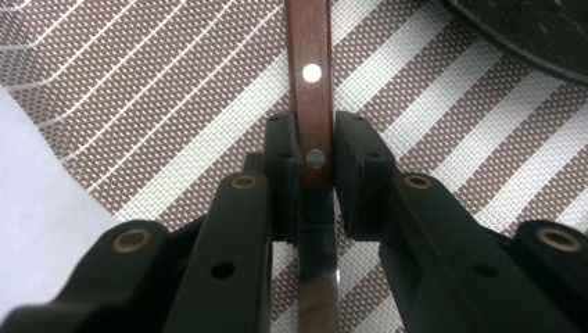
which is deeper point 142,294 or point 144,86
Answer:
Point 144,86
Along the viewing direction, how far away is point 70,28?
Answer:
About 10.5 centimetres
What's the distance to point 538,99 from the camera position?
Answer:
About 10.9 centimetres
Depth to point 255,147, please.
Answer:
About 10.7 centimetres
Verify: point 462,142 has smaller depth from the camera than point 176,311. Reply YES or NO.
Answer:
NO
